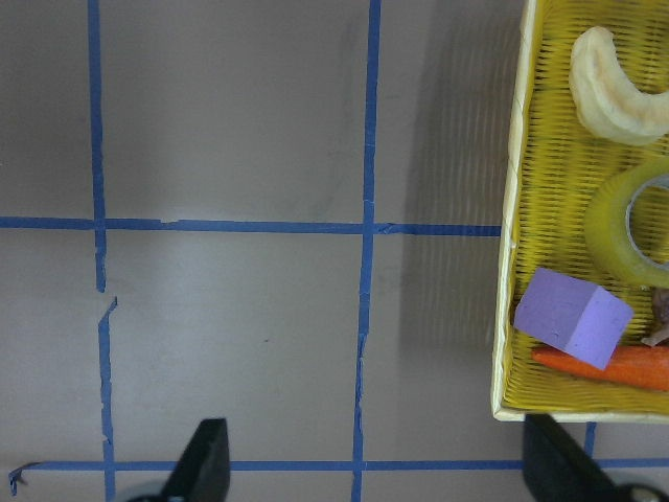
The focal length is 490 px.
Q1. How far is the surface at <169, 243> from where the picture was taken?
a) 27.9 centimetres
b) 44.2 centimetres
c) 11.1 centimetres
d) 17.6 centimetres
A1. b)

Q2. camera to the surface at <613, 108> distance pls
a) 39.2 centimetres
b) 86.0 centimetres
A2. a)

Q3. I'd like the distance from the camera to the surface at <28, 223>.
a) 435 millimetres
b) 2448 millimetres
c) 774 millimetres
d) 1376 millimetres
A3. a)

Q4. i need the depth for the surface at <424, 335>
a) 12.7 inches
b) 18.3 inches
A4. b)

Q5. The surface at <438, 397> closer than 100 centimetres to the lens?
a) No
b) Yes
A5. b)

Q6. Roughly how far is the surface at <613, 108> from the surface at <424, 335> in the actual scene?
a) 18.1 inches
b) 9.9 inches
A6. b)

